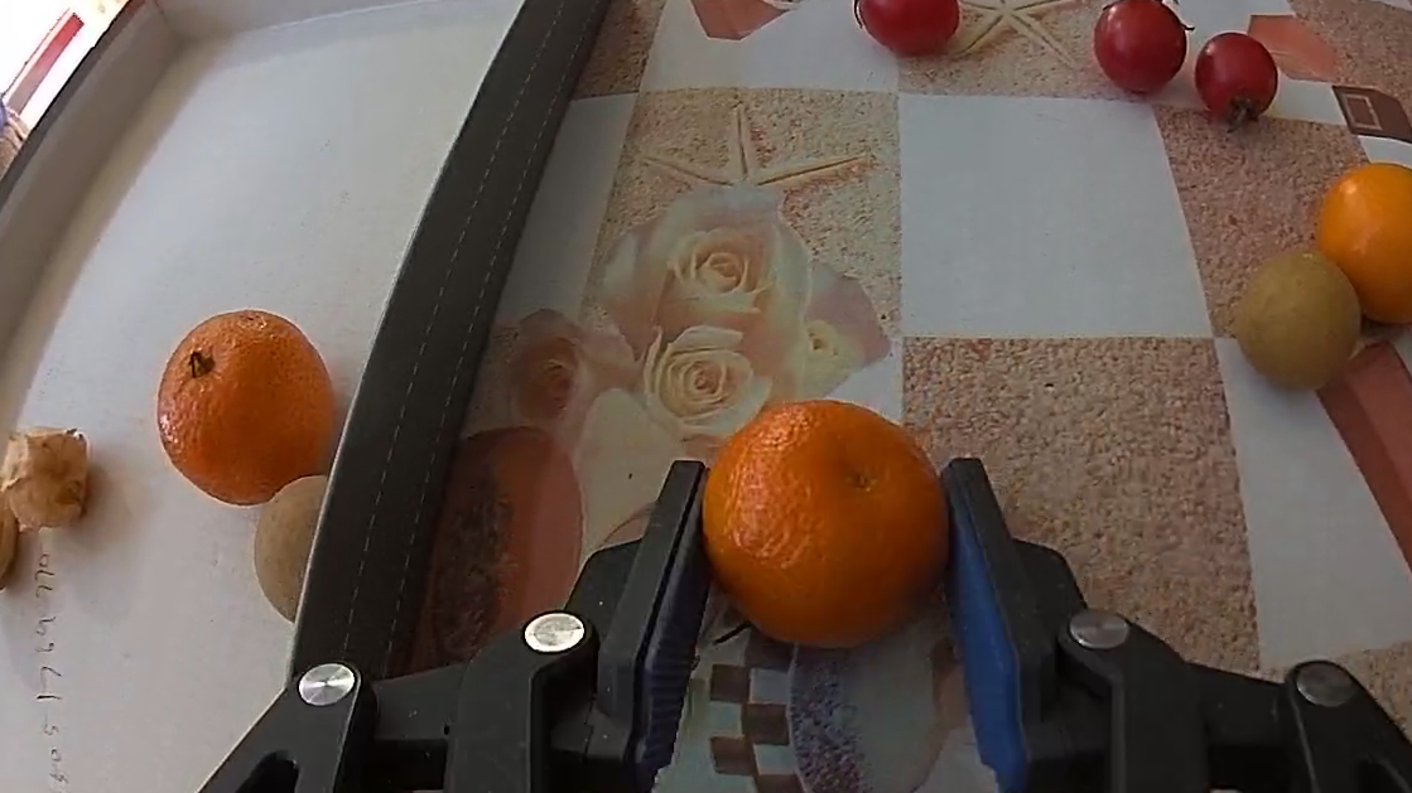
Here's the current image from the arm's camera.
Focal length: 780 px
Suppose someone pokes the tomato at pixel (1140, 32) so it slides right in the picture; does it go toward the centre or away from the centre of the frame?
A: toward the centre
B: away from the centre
B
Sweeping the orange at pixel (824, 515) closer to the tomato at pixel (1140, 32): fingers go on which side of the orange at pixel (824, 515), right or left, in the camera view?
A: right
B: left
B
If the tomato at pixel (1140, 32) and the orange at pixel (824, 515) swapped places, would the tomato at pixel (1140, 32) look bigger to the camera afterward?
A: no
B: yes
B
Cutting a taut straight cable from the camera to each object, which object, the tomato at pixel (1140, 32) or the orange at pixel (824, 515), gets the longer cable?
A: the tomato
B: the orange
A
